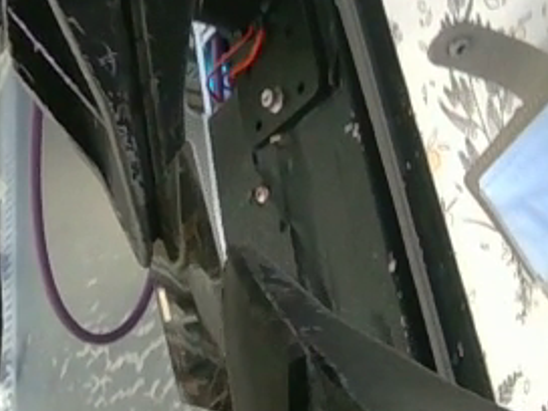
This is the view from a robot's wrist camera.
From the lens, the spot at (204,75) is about 57.6 cm away.
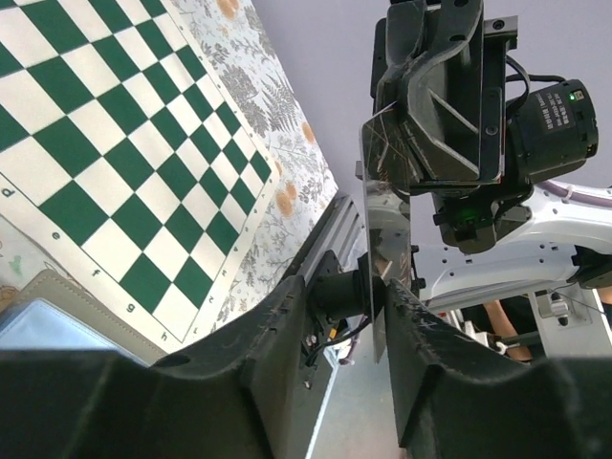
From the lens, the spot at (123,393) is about 4.1 cm away.
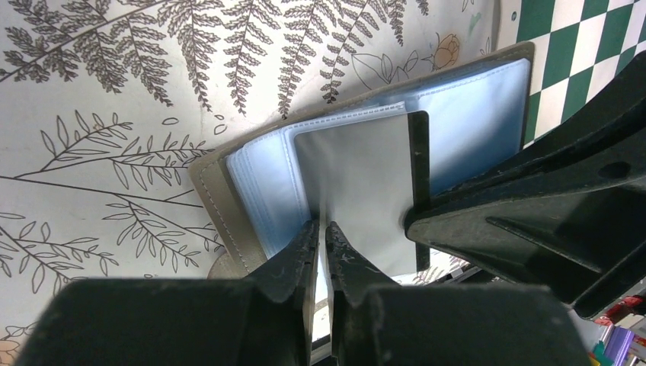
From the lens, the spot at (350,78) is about 14.1 cm away.
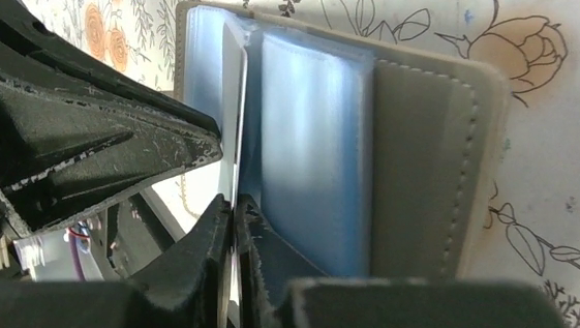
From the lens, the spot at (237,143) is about 15.3 cm away.
